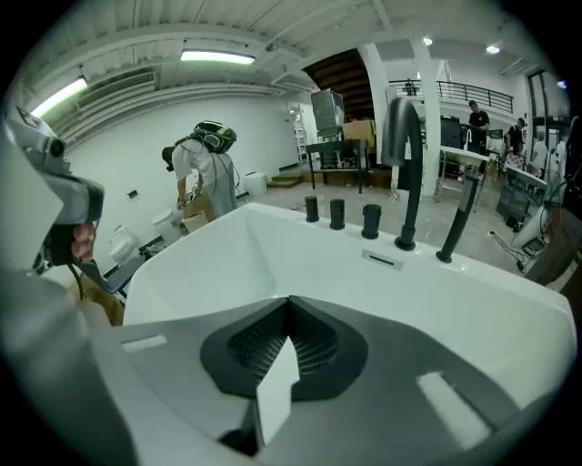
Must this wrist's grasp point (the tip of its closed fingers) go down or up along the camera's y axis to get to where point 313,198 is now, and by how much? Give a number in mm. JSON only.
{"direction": "up", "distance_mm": 161}

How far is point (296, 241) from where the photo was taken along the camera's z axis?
21.22 inches

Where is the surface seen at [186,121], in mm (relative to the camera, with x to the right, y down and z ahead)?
(-2127, -2286, 1995)

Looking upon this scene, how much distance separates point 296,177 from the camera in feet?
11.046

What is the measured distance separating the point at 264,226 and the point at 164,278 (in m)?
0.567

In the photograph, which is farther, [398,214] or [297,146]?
[297,146]

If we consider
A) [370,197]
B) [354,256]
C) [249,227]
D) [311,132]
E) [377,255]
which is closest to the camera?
[377,255]

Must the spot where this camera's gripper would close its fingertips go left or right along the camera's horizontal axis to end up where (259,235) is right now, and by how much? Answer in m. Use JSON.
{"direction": "left", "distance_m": 0.157}

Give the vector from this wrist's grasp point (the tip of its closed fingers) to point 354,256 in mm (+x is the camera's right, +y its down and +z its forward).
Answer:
(196, 19, 269)

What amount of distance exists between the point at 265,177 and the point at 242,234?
2.762m

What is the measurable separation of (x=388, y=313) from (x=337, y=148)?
2359 millimetres

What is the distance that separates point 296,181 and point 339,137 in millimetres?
1423

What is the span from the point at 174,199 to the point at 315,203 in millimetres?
3122

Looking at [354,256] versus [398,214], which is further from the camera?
[398,214]

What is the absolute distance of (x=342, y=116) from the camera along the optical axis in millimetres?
2411

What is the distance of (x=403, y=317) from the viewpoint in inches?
11.68

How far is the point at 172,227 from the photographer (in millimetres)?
1805

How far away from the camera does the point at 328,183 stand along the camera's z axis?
2.931 meters

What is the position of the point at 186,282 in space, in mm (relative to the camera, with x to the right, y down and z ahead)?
(-512, 256, 572)

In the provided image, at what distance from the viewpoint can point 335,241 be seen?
409mm

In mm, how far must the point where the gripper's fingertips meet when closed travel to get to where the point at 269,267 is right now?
719

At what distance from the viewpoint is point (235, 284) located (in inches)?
28.16

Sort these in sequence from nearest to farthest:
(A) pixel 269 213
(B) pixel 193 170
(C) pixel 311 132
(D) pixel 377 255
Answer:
(D) pixel 377 255 → (A) pixel 269 213 → (B) pixel 193 170 → (C) pixel 311 132

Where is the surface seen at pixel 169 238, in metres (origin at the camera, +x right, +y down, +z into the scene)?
(-1.942, 0.106, 1.819)

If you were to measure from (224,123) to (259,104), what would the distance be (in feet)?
4.176

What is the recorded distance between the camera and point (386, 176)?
6.762 feet

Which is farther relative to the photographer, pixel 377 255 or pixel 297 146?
pixel 297 146
